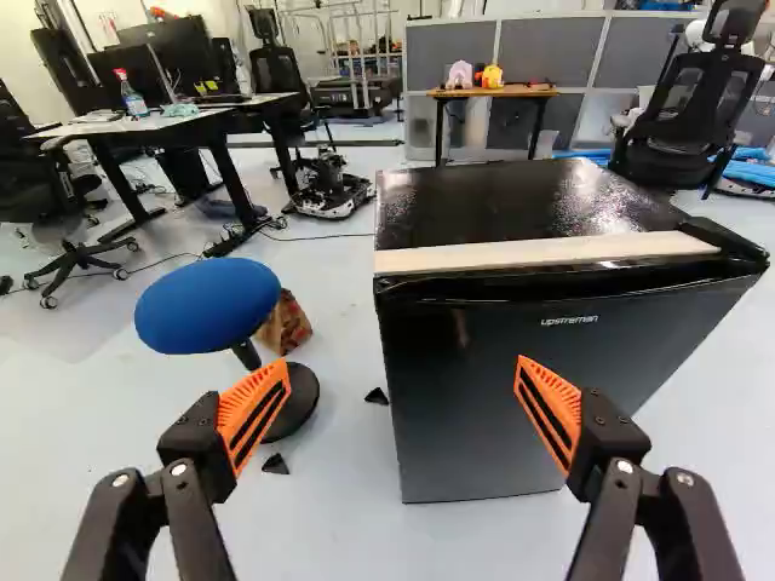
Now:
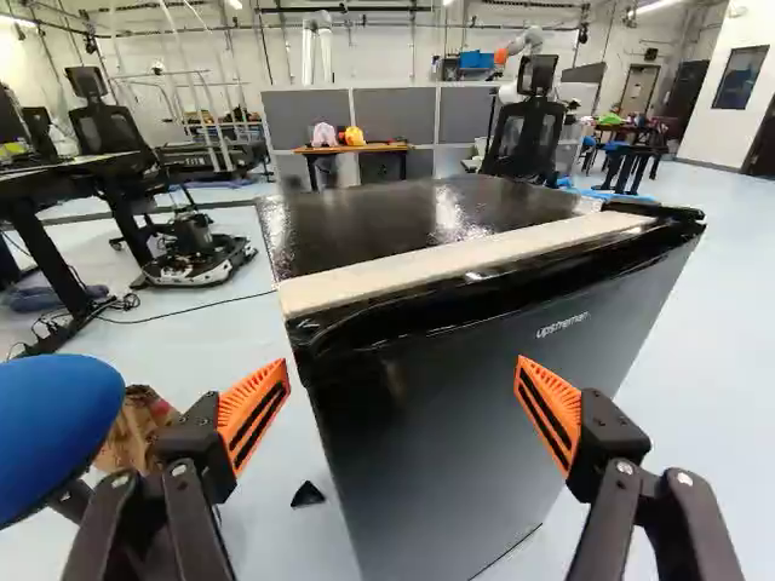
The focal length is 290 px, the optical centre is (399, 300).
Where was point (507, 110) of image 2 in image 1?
[683, 61]
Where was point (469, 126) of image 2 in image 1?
[637, 67]
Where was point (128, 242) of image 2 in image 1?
[283, 172]
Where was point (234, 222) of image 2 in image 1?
[363, 161]
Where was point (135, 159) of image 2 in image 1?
[294, 100]
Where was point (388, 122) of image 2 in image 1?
[536, 59]
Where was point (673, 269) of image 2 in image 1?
[723, 299]
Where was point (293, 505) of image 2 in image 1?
[366, 399]
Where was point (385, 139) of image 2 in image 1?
[527, 80]
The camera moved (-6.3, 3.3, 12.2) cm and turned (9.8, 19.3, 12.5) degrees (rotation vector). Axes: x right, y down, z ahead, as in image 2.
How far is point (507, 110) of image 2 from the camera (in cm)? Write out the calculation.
Same point in image 1: (683, 61)
Lens distortion: too large to triangulate
Depth by eye ≈ 162.6 cm
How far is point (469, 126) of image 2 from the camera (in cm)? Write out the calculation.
Same point in image 1: (637, 67)
Lens distortion: too large to triangulate
Depth by eye ≈ 302.5 cm
